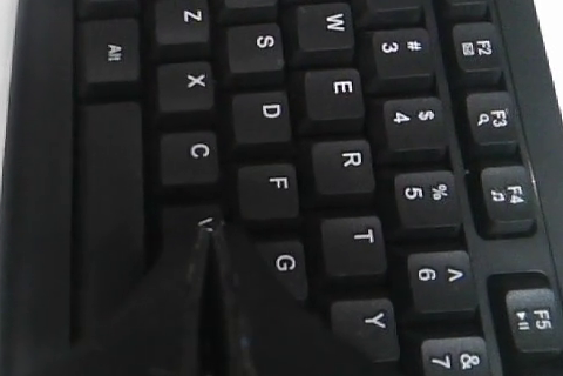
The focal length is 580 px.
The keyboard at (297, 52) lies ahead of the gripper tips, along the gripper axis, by 5.0 centimeters.
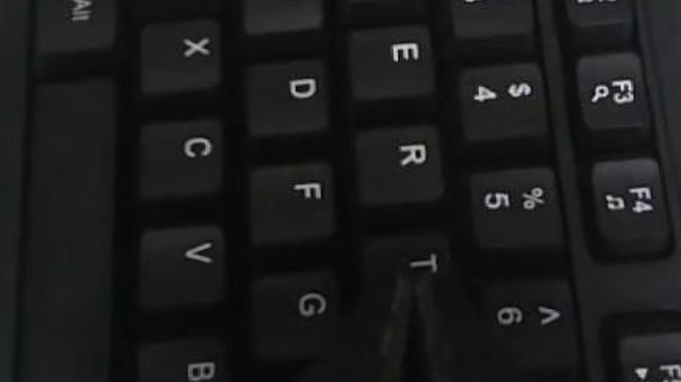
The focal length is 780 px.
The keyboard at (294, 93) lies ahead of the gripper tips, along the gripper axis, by 3.3 centimeters.
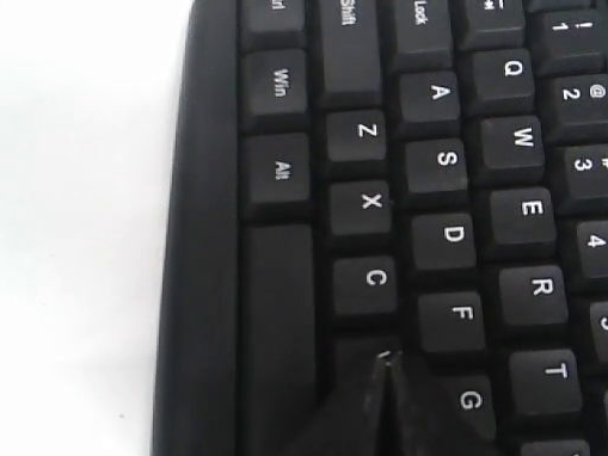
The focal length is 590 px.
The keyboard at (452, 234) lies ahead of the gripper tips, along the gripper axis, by 3.1 centimeters.
